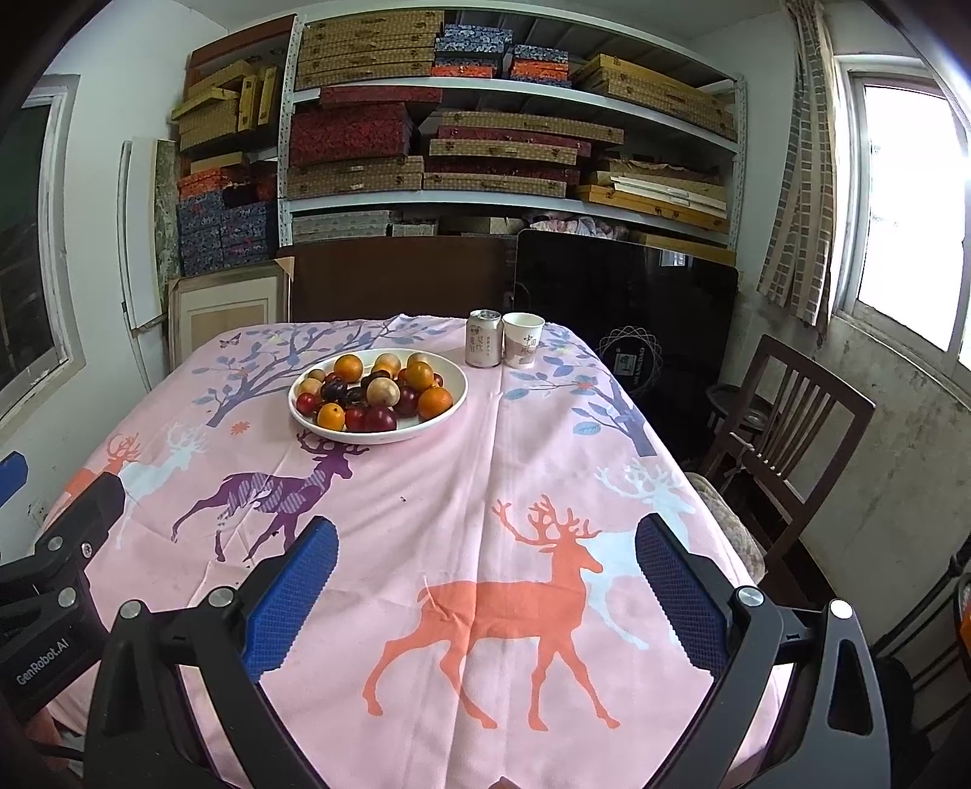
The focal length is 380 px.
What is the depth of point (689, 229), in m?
1.281
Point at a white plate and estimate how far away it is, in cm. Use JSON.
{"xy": [389, 436], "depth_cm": 41.7}
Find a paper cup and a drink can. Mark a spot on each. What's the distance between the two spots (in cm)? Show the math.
Paper cup: at (521, 327), depth ~ 60.8 cm
Drink can: at (483, 329), depth ~ 62.1 cm
Difference in the image plane ~ 6.1 cm
Depth difference = 62.1 - 60.8 = 1.3 cm
Total distance = sqrt(difference in the image plane**2 + depth difference**2) = sqrt(6.1**2 + 1.3**2) = 6.2 cm
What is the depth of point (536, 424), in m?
0.501
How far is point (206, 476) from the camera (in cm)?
36.4
